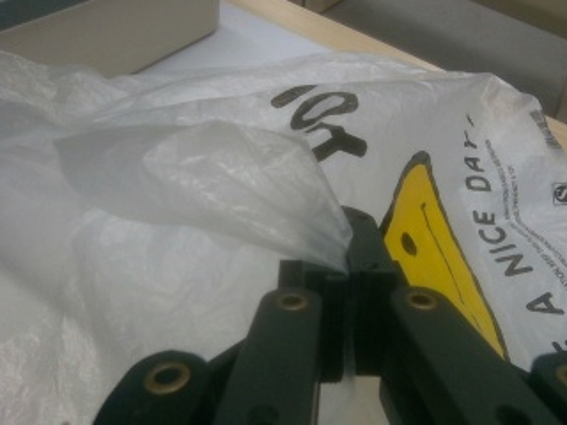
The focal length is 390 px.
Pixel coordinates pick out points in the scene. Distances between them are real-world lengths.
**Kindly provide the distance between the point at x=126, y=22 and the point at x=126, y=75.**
It's about 4.5 cm.

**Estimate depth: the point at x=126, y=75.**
That's 32.4 cm.

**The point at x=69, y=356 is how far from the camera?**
Around 19.7 cm.

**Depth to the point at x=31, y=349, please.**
Somewhere near 19.7 cm.

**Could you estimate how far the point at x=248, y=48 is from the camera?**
Close to 38.1 cm.

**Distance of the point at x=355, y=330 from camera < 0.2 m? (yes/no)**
Yes.

